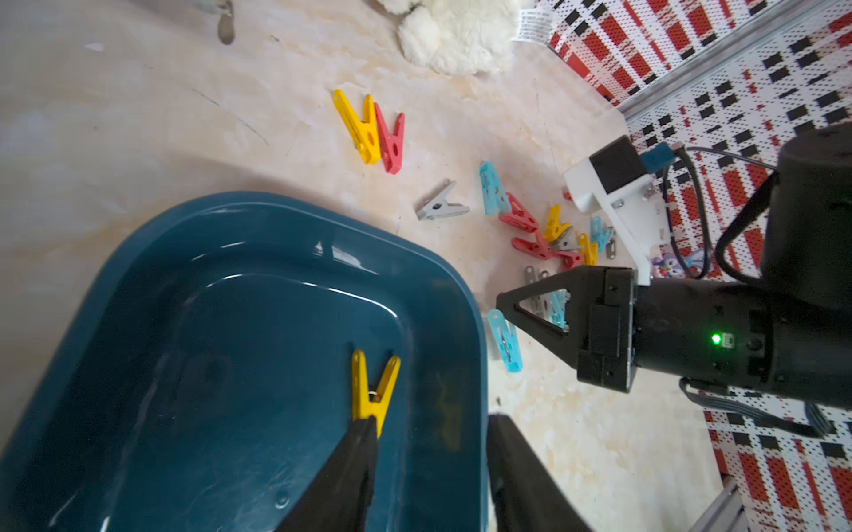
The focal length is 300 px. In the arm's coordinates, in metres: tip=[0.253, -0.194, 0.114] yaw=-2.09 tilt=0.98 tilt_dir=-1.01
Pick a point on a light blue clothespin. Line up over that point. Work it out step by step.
Light blue clothespin: pixel (505, 341)
Going straight down, the gripper lands at: (329, 409)
Error right in the picture: about 0.148 m
Error up in the picture: about 0.045 m
Picture right, in the arm's axes = (cos(yaw), sin(yaw)) = (cos(-2.09), sin(-2.09)) = (-0.496, -0.868)
Picture up, in the arm's axes = (-sin(yaw), cos(yaw)) = (0.868, -0.496)
Move = error right * picture right + error up * picture up = 0.148 * (-0.496, -0.868) + 0.045 * (0.868, -0.496) = (-0.034, -0.151) m
Goal = tip + move = (0.253, -0.194) + (-0.034, -0.151) = (0.219, -0.345) m
Distance to move = sqrt((-0.034)^2 + (-0.151)^2) = 0.155 m
Lined up before moving (within 0.02 m)? 0.155 >= 0.02, so no
